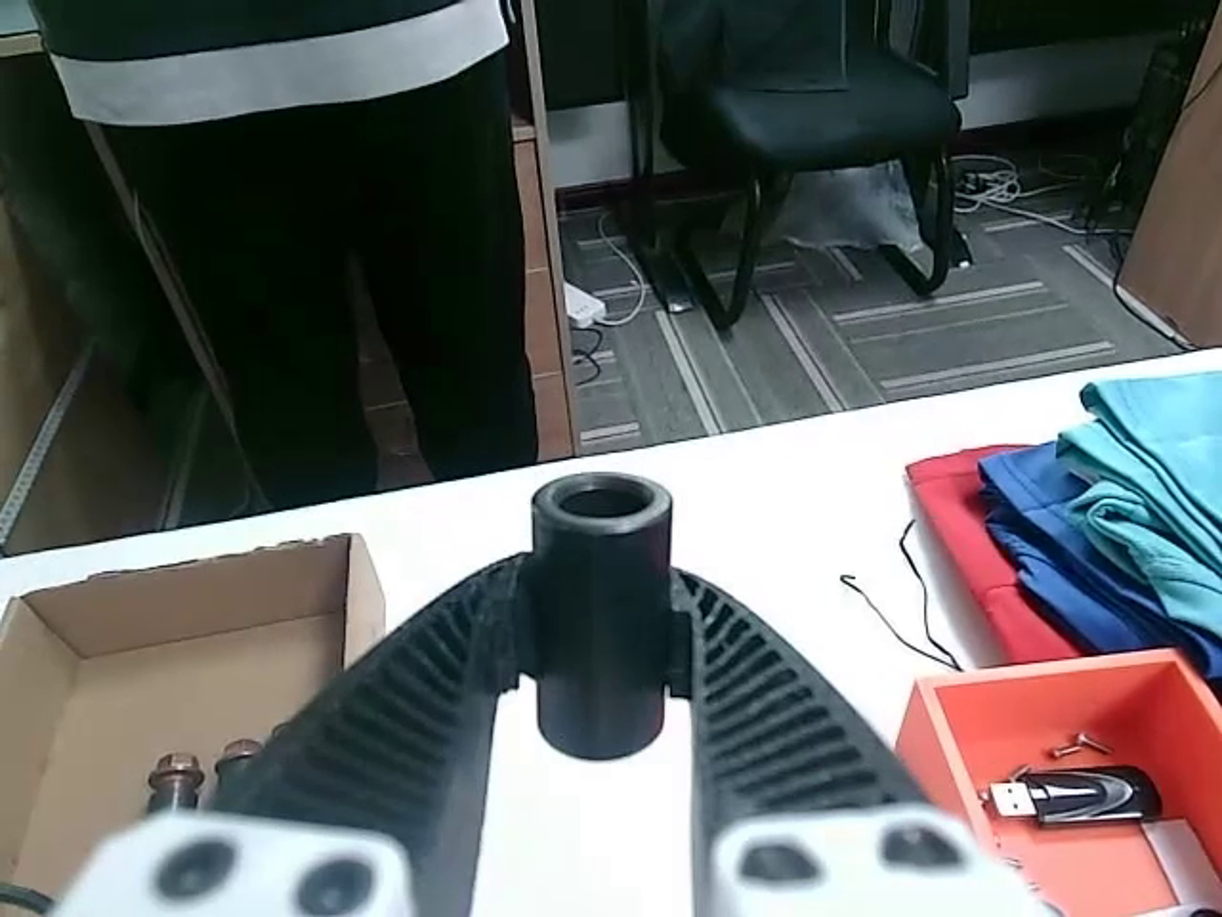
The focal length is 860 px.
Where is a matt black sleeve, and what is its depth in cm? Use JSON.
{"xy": [598, 574], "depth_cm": 12.7}
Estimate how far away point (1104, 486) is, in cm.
36.6
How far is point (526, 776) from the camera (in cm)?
35.1
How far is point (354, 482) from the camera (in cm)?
106.5
